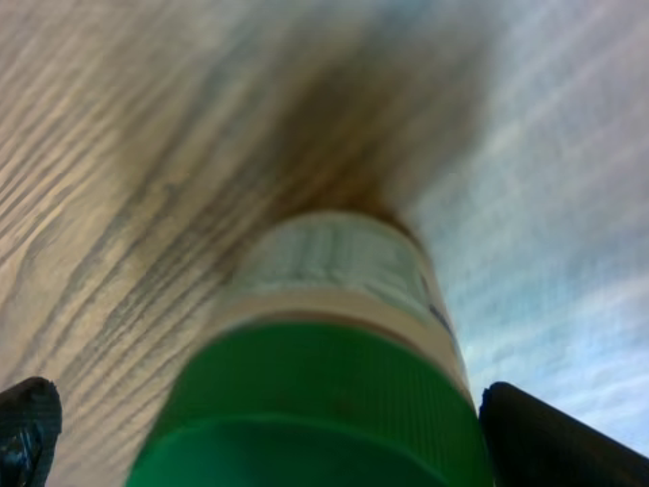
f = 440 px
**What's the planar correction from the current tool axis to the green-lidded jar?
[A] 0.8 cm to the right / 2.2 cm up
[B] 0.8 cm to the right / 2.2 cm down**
[A]

